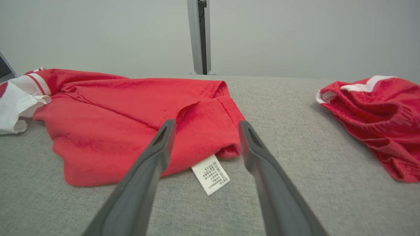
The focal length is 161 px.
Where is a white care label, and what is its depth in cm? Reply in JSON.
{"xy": [210, 174], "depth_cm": 15.0}
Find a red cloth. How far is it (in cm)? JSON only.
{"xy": [131, 111], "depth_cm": 20.6}
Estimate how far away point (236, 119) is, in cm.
19.4
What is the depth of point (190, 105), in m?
0.20
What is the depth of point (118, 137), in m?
0.17
